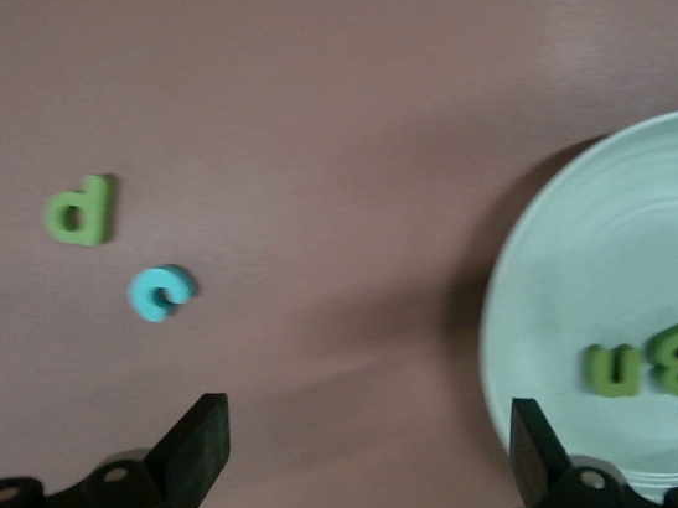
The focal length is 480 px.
A string stretched from the green plate at (662, 228) to the small green letter at (612, 369) would measure 71 mm.
Width-wise, the small green letter at (612, 369) comes in at 23 mm.
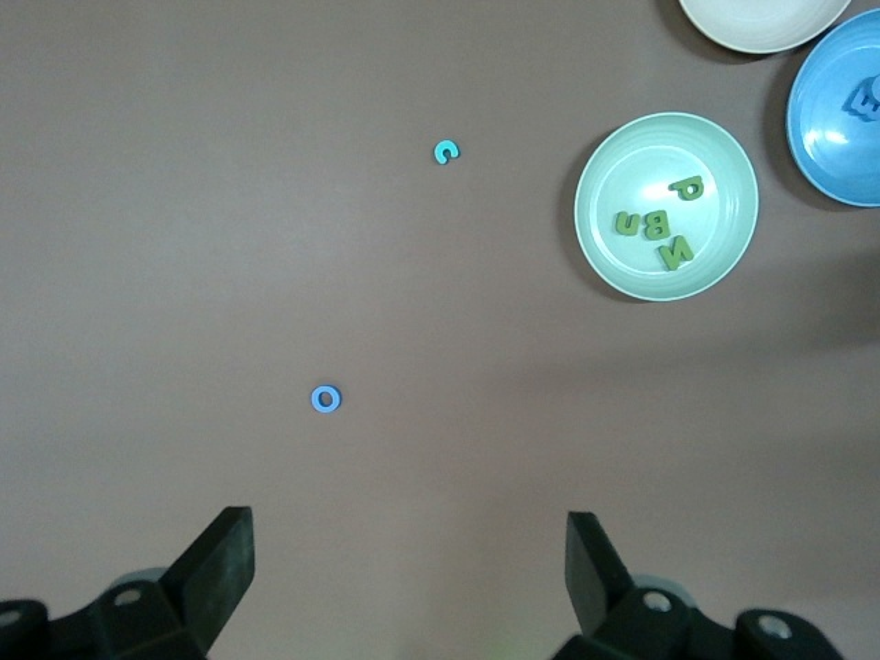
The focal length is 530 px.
A string stretched from the small green letter at (679, 253) to the green plate at (667, 189) would measure 72 mm.
Width-wise, the green plate at (667, 189) comes in at 196 mm.
